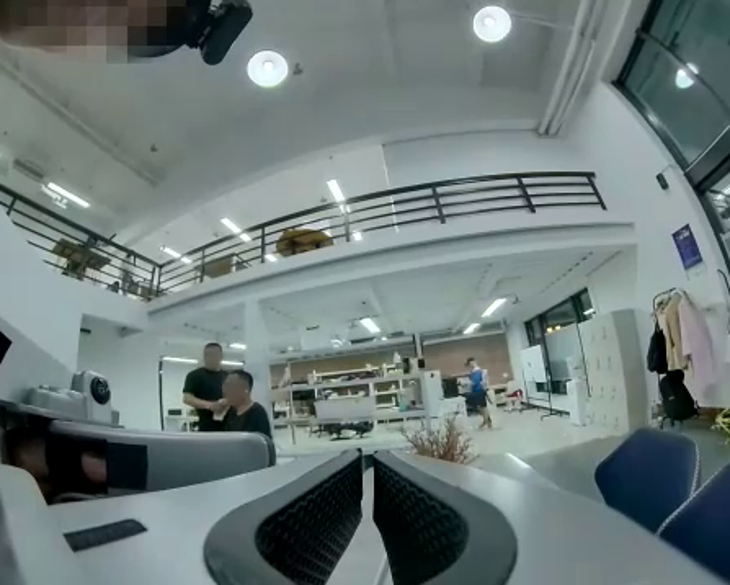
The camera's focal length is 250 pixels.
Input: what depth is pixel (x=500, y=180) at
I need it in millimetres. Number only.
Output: 3246
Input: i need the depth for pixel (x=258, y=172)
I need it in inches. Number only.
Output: 163.1
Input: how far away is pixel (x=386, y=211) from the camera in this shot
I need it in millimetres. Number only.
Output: 3504
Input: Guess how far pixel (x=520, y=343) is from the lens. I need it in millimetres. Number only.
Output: 5466
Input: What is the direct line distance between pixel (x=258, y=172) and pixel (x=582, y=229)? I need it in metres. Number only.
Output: 5.064
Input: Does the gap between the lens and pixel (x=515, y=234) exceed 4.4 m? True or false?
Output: false
